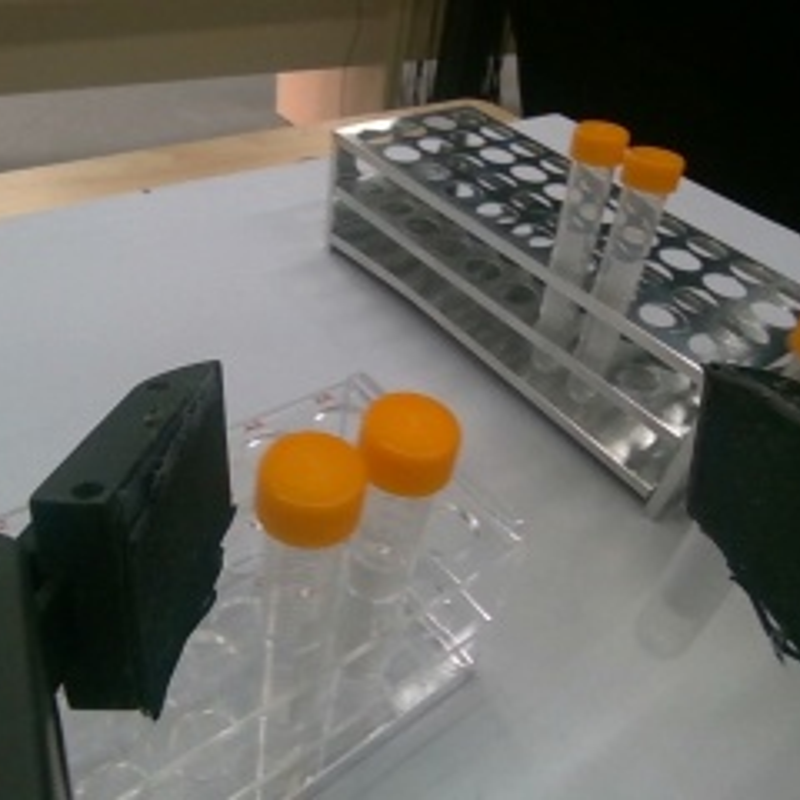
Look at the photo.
What's the actual width across the orange screw cap at (408, 441) in metres? Return JSON.
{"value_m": 0.019}

depth of the orange screw cap at (408, 441)
Report lengths in metres. Return JSON.
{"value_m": 0.143}

